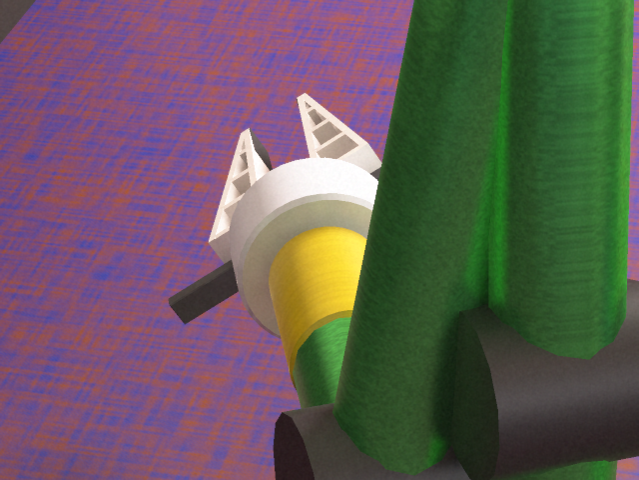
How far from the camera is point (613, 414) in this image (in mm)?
659

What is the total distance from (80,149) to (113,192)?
0.052 meters

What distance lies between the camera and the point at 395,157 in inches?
25.67

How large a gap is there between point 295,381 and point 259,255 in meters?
0.075

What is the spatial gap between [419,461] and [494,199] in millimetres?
94

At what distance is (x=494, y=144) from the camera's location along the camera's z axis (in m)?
0.641

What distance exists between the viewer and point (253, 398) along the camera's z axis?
985mm

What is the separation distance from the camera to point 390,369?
26.63 inches

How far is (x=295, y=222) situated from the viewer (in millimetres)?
827

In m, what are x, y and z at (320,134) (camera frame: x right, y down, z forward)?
(0.001, -0.043, 0.907)

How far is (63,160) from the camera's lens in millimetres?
1178

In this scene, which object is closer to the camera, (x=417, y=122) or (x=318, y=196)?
(x=417, y=122)

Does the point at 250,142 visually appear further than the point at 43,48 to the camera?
No

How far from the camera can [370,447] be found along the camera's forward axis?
69.0 centimetres

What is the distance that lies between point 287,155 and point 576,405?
1.790ft

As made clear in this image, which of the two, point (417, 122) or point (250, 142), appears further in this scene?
point (250, 142)

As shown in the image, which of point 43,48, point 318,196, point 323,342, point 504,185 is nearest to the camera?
point 504,185

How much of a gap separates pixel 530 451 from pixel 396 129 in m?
0.104

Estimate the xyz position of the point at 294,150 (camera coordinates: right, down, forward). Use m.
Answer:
(-0.014, -0.048, 1.188)

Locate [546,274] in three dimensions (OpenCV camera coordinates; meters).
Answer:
(0.066, 0.010, 0.645)

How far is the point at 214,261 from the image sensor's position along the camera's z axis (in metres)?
1.088

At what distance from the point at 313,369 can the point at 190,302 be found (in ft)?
0.433

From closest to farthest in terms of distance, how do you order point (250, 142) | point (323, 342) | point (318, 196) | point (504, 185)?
point (504, 185)
point (323, 342)
point (318, 196)
point (250, 142)
